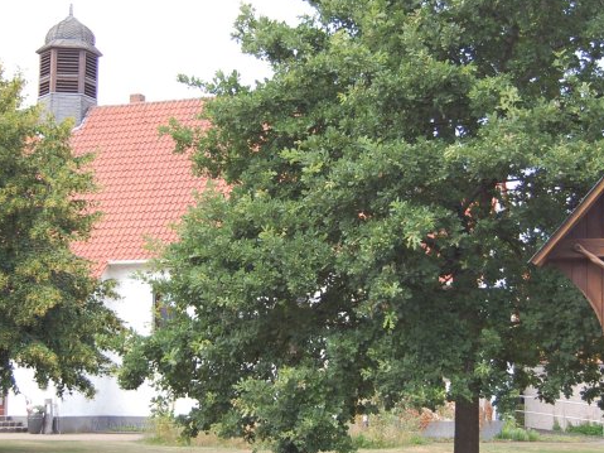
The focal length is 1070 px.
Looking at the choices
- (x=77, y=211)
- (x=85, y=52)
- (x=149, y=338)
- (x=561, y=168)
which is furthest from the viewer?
(x=85, y=52)

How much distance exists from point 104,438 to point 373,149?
21.0 m

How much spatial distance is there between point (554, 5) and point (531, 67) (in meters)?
0.77

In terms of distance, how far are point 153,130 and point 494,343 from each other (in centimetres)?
2698

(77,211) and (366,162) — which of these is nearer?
(366,162)

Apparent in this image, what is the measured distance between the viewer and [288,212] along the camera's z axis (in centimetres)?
1262

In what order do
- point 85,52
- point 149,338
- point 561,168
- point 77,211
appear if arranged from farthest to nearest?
point 85,52 > point 77,211 > point 149,338 > point 561,168

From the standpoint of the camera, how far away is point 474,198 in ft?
42.2

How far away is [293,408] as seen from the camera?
11.8 m

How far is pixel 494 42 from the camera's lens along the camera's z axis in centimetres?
1323

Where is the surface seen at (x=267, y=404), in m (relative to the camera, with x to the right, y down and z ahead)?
(-0.37, 1.94, 11.76)

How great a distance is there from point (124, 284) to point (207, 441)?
7.02m

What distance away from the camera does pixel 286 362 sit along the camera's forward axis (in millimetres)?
12670

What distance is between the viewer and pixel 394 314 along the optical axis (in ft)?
36.9

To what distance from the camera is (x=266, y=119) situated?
1396 centimetres

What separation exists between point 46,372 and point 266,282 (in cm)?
1299

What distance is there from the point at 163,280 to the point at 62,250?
11361 mm

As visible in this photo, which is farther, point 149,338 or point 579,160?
point 149,338

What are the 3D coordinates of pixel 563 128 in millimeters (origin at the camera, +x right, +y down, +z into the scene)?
(2944, -1110, 12168)

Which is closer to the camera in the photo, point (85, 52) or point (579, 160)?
point (579, 160)

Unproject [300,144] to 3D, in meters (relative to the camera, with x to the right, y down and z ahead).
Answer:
(-0.02, -1.00, 13.07)

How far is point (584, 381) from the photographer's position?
12.6 m

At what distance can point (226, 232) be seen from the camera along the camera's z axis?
42.5 feet
